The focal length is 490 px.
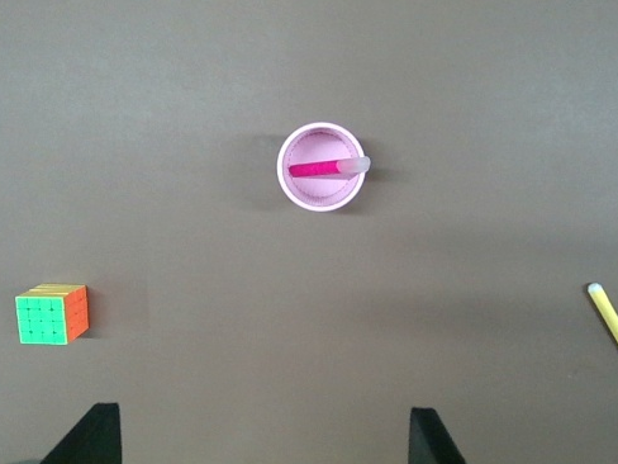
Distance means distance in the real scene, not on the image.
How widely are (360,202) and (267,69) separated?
0.635 feet

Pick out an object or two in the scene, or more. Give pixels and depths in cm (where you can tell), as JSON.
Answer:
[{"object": "pink cup", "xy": [326, 194]}, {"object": "pink marker", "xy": [318, 169], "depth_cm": 54.6}]

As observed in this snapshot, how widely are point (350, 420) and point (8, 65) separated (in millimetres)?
624

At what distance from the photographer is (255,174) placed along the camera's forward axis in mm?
605

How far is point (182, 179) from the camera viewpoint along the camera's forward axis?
60.7 centimetres

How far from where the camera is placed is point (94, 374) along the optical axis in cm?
64.8

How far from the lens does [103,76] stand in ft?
1.933

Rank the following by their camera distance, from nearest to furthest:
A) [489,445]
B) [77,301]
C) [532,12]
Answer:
[532,12] → [77,301] → [489,445]

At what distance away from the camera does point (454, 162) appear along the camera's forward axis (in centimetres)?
60.0

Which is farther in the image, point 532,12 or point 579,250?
point 579,250

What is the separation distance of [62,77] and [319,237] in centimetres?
36.9

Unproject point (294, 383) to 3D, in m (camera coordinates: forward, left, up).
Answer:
(0.646, 0.020, -0.201)

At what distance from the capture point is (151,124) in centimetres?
59.7

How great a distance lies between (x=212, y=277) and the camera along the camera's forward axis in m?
0.625

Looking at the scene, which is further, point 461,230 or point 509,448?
point 509,448

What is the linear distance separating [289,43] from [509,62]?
10.16 inches

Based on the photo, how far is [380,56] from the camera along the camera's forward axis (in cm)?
58.2

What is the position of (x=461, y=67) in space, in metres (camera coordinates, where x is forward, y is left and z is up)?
(0.583, -0.178, 0.192)
